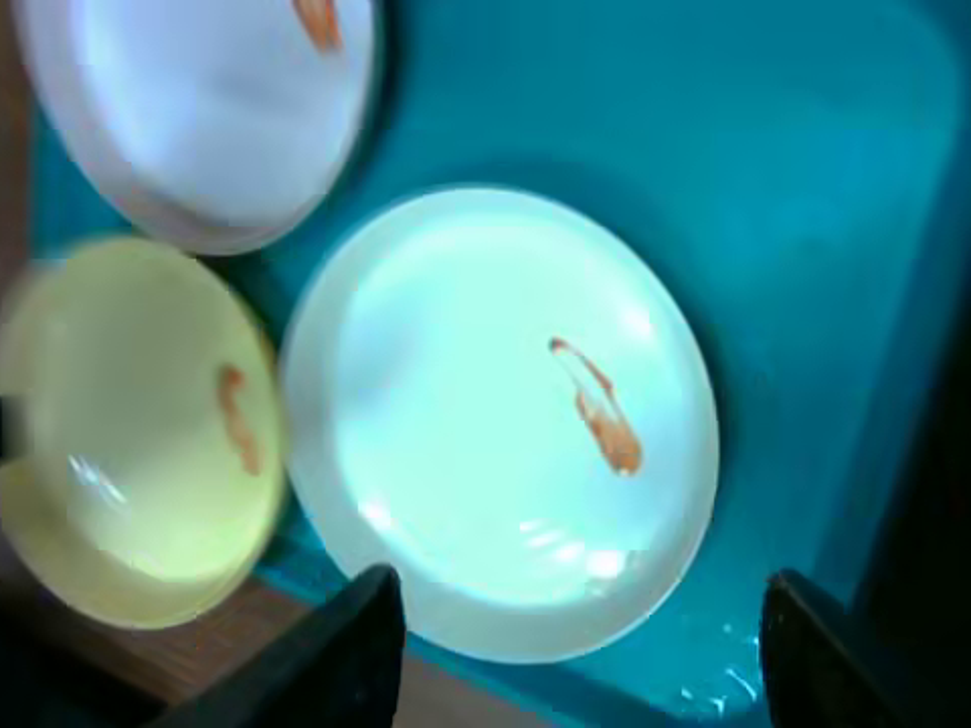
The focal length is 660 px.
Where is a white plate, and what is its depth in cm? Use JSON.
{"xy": [504, 423], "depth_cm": 29.1}
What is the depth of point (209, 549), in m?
0.35
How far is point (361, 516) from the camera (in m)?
0.32
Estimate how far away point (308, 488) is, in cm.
31.6
